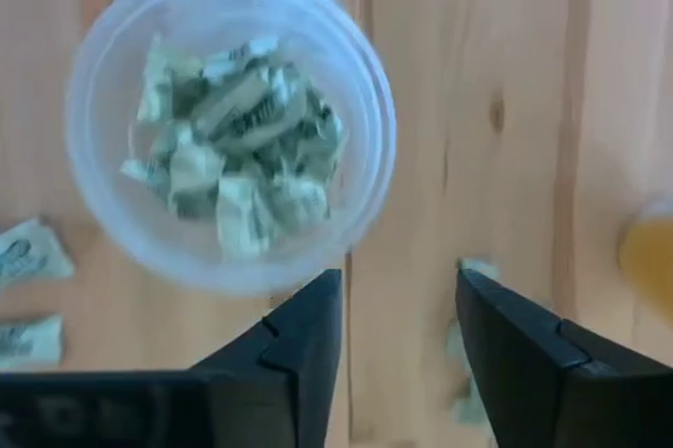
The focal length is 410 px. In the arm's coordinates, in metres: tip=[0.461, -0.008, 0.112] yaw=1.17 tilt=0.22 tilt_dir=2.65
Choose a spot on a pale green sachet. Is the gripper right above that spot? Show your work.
Pale green sachet: pixel (16, 344)
Where the gripper would land: (384, 226)
Offset right in the picture ~ -0.200 m
Offset up in the picture ~ -0.062 m
Picture right, in the arm's axes = (cos(yaw), sin(yaw)) = (cos(1.17), sin(1.17)) = (0.390, 0.921)
Picture up, in the arm's axes = (-sin(yaw), cos(yaw)) = (-0.921, 0.390)
Move = offset right * picture right + offset up * picture up = -0.200 * (0.390, 0.921) + (-0.062) * (-0.921, 0.390) = (-0.021, -0.208) m
New position = tip + move = (0.461, -0.008) + (-0.021, -0.208) = (0.440, -0.216) m
Length of the move = sqrt((-0.021)**2 + (-0.208)**2) = 0.209 m
Lined up (within 0.02 m)? 0.209 >= 0.02, so no
